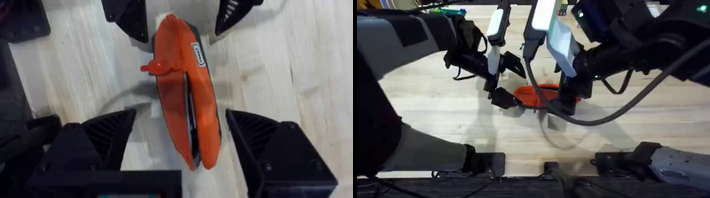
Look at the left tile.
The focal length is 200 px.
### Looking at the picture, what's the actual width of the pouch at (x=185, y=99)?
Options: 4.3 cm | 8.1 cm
8.1 cm

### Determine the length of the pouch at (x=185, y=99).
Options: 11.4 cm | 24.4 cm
24.4 cm

